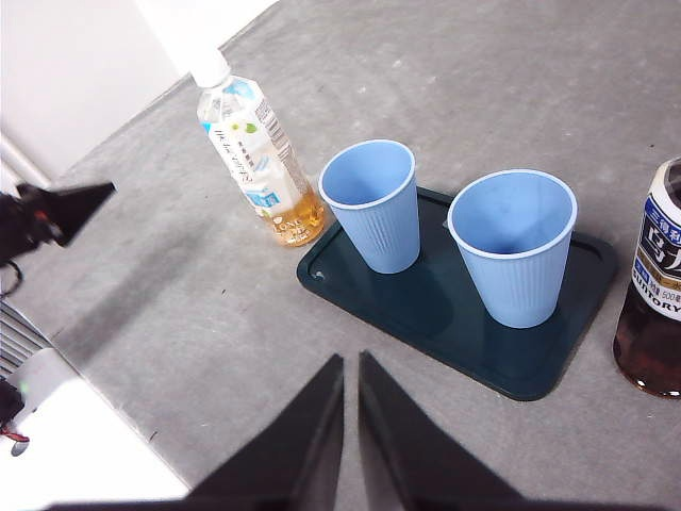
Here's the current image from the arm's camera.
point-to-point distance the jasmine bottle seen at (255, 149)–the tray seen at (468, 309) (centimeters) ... 23.8
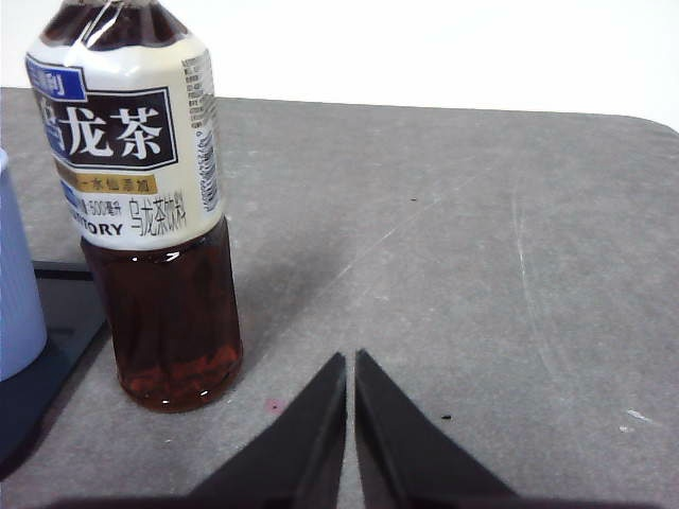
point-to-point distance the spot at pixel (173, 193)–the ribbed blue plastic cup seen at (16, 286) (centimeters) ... 12.0
